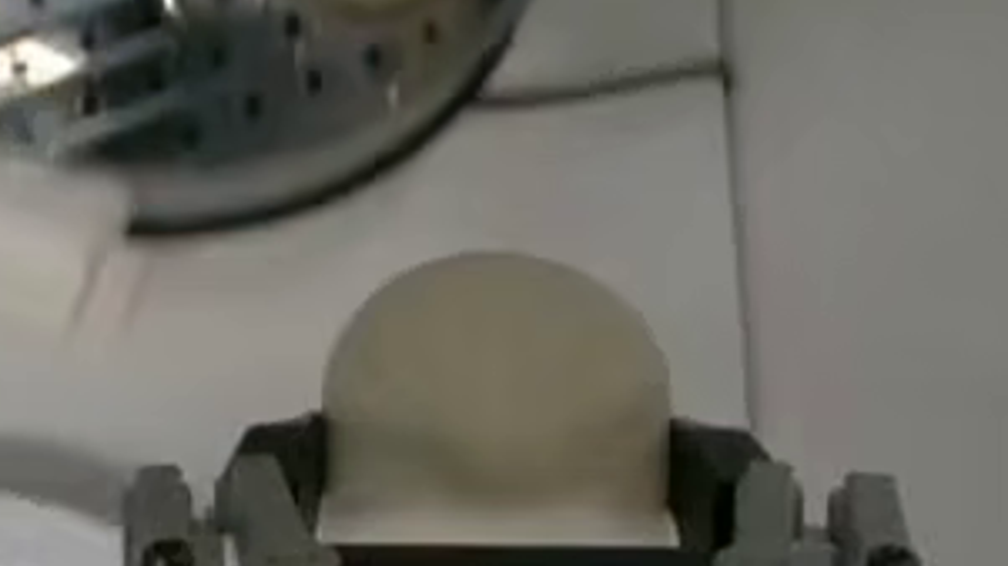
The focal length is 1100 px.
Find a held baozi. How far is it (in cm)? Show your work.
Location: (493, 386)
Edges: (330, 379), (664, 389)
Apparent span = √((664 - 330)² + (389 - 379)²) = 334 px
Actual span ≈ 7.0 cm
Depth = focal length × actual span / apparent span = 1100 × 7.0 / 334 = 23.1 cm
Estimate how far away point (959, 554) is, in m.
0.52
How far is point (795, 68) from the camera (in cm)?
58.0
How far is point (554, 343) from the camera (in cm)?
22.8
